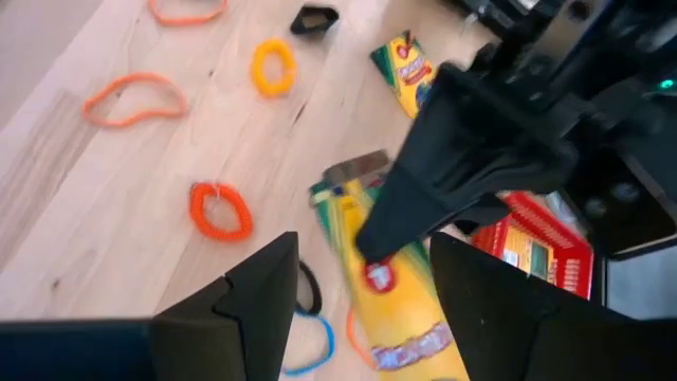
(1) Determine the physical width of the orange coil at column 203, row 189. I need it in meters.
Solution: 0.046 m.
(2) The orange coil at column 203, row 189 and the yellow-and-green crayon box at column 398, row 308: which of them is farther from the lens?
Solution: The orange coil.
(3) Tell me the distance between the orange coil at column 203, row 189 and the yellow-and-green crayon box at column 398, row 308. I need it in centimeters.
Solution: 20.1 cm.
